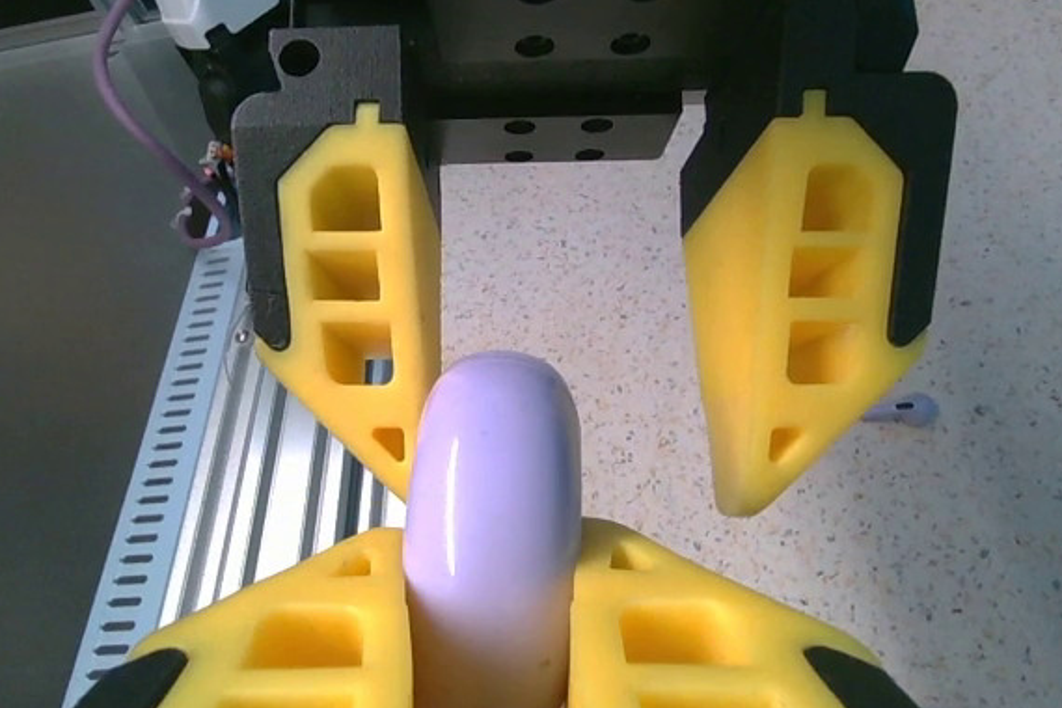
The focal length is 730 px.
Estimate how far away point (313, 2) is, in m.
0.125
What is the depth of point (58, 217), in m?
0.577
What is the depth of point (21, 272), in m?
0.545
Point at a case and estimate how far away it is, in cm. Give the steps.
Pixel: (487, 517)
Edge pixels: (405, 540), (580, 551)
Apparent size = √((580 - 405)² + (551 - 540)²) = 175 px
Real size ≈ 1.9 cm
Depth = focal length × real size / apparent size = 730 × 1.9 / 175 = 7.9 cm
